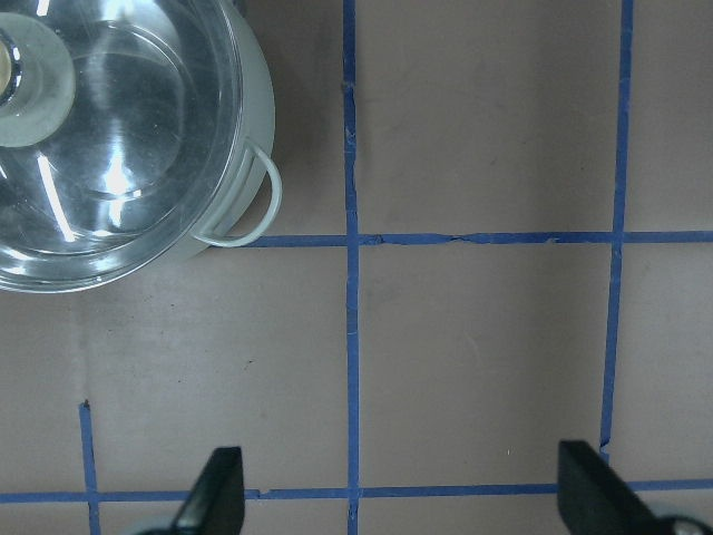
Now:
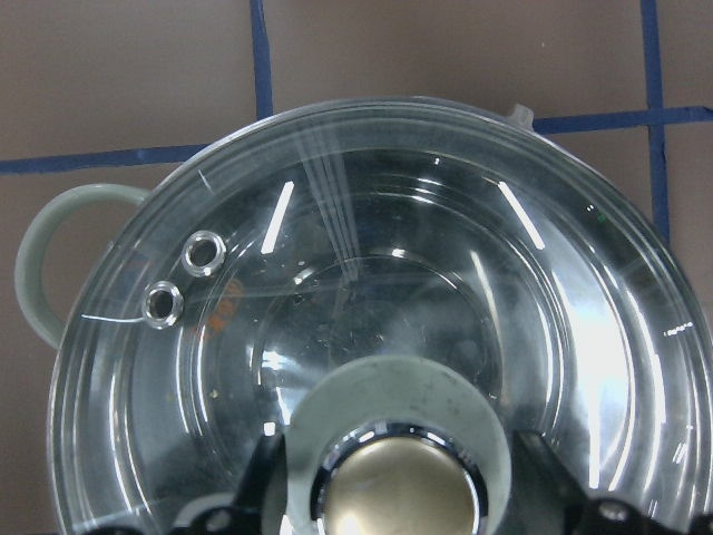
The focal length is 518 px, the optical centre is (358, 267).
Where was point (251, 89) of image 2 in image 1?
out of view
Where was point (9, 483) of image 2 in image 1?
out of view
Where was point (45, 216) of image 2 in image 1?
out of view
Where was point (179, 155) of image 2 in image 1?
out of view
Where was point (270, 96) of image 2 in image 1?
out of view
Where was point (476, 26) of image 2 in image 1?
out of view
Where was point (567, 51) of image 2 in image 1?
out of view
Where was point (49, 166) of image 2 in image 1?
out of view
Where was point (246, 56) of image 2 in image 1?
out of view
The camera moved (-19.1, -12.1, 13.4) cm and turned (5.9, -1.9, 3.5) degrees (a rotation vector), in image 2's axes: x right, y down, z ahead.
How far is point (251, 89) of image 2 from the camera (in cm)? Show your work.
Same point in image 1: out of view, so can't triangulate
Depth by eye ≈ 32.0 cm
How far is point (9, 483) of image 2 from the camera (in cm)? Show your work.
Same point in image 1: out of view, so can't triangulate
Depth by eye ≈ 32.7 cm
